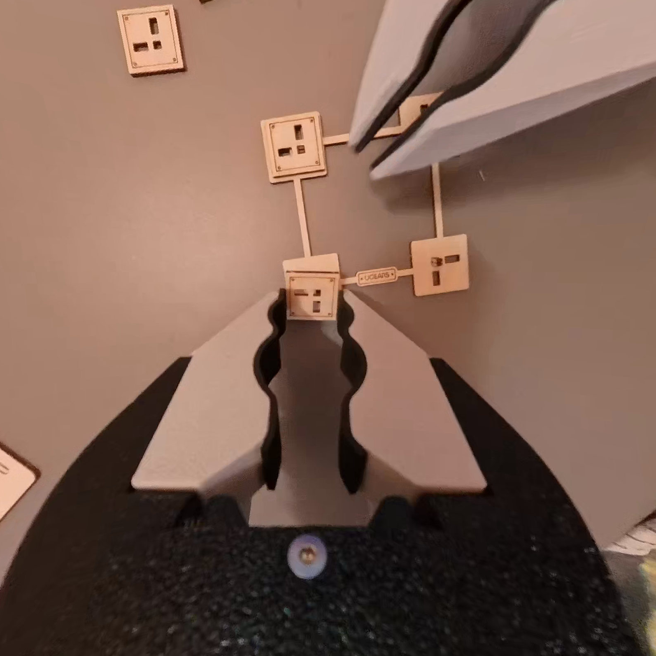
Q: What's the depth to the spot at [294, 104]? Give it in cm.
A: ~14.2 cm.
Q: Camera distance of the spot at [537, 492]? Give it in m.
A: ~0.065 m.
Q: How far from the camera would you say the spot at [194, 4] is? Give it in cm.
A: ~13.2 cm.
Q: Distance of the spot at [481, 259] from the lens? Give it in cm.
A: ~16.0 cm.
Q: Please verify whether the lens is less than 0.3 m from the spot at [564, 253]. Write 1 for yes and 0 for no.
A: 1
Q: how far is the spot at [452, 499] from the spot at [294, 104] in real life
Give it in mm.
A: ~155 mm.
